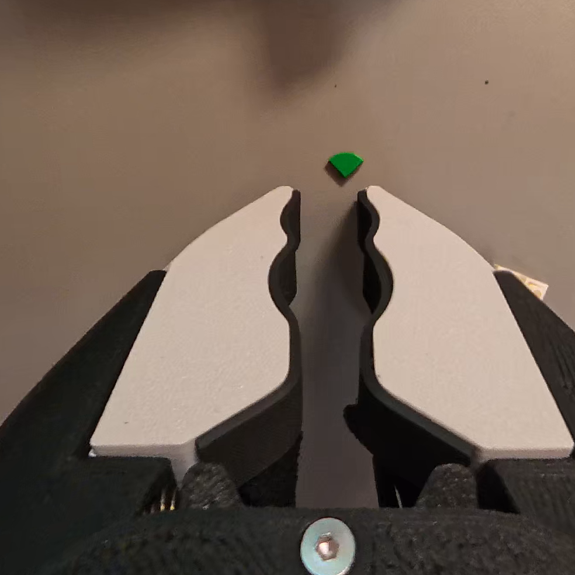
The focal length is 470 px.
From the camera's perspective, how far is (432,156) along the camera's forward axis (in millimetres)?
136

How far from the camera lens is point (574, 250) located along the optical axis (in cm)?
13.3

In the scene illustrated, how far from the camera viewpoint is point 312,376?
0.523 feet

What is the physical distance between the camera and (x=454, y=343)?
0.077m

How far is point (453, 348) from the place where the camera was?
0.251 feet

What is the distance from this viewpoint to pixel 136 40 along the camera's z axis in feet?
0.486

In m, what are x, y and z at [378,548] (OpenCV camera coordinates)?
(0.010, 0.027, 0.053)

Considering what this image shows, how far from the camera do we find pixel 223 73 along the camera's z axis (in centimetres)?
14.5

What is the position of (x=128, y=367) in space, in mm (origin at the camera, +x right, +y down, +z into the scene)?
(-24, 11, 78)

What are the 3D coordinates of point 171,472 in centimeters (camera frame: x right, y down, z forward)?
(-1.5, 2.3, 6.8)

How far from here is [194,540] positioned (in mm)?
55

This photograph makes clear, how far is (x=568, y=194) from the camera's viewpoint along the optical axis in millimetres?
130
